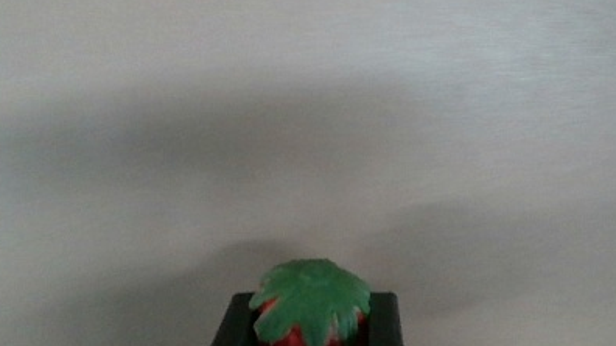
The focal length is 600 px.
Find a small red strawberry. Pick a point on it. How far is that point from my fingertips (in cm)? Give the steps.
Where the fingertips would meet: pixel (314, 325), depth: about 16.4 cm
Small red strawberry: pixel (313, 306), depth: about 13.9 cm
Ahead = object depth - fingertip depth = 13.9 - 16.4 = -2.5 cm
Right of the fingertips: about 0.1 cm
Down from the fingertips: about -1.3 cm
Total distance = sqrt(ahead^2 + right^2 + down^2) = sqrt((-2.5)^2 + 0.1^2 + (-1.3)^2) = 2.8 cm
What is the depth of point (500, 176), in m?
0.199
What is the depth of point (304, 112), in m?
0.199
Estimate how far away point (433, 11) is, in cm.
19.9
